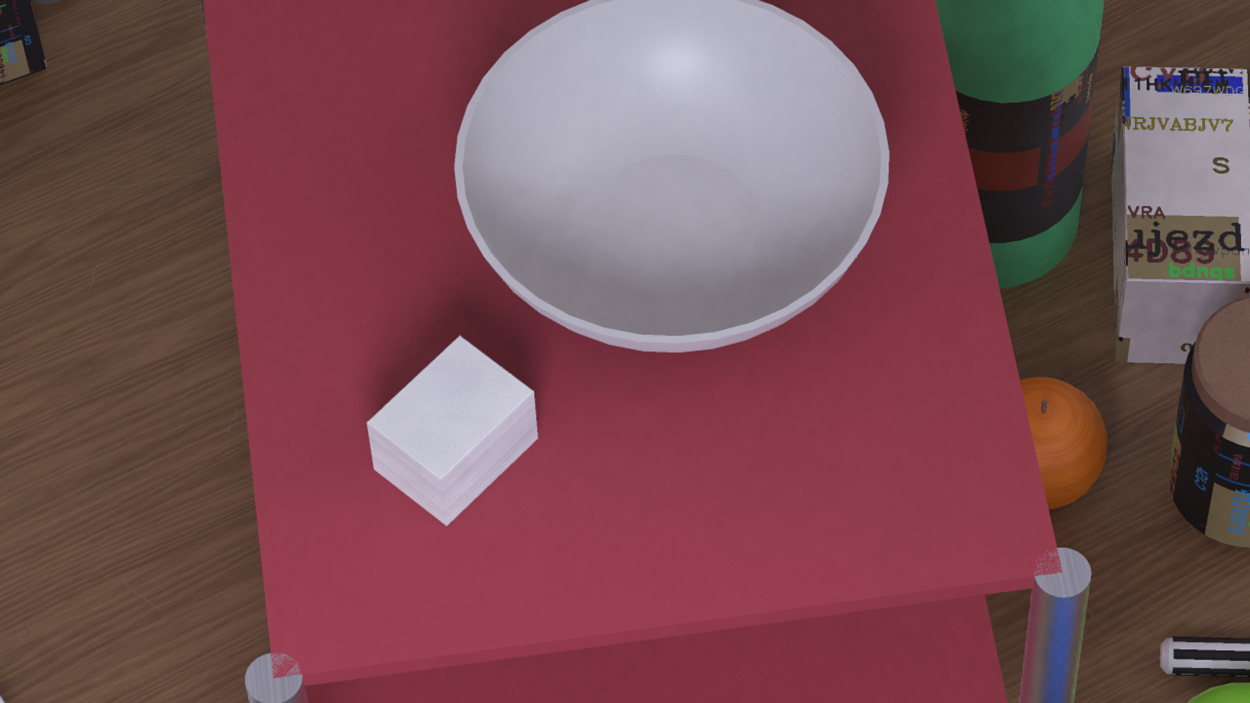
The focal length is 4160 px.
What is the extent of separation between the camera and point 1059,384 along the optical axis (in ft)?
6.348

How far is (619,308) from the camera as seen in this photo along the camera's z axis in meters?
1.537

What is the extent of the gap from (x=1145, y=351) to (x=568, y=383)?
0.539m

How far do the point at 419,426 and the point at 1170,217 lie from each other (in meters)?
0.589

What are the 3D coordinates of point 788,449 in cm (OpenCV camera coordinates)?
(5.9, 3.6, 150.8)

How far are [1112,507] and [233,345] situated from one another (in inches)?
16.98

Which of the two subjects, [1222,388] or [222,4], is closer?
[222,4]

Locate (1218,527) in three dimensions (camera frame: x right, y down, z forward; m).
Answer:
(0.276, 0.082, 1.931)

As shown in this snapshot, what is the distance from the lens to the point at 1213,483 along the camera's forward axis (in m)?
1.903

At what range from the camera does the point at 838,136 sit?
155.2cm

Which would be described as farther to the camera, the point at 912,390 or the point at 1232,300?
the point at 1232,300

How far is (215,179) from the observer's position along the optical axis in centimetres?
207.4

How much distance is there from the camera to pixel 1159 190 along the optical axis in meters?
1.966

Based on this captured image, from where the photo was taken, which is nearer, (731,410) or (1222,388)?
(731,410)

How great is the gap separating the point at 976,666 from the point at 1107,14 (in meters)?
0.534

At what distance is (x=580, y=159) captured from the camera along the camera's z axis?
1.572 meters

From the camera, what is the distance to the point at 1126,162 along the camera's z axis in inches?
77.78
